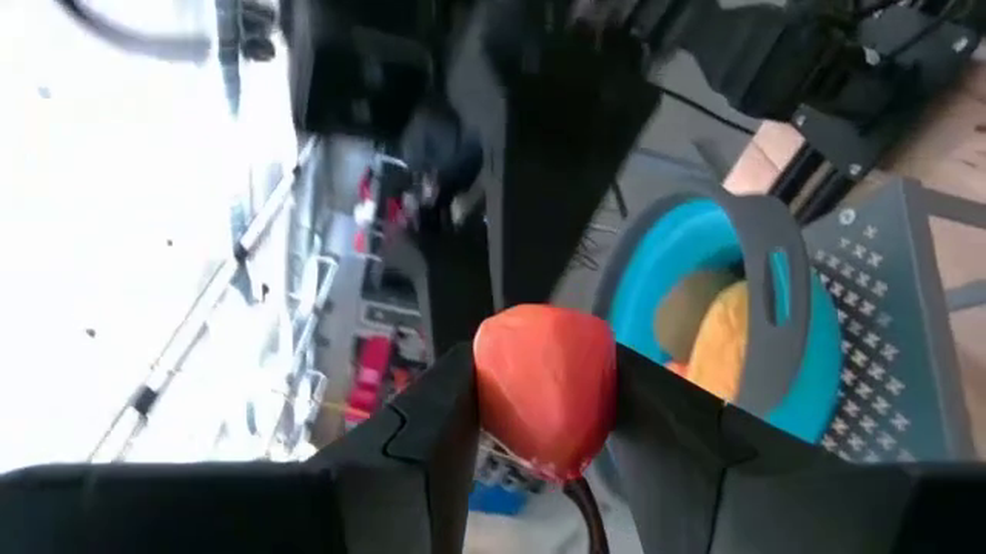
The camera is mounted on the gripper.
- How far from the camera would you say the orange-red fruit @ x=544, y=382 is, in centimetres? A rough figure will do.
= 8
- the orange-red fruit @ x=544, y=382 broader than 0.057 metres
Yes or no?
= No.
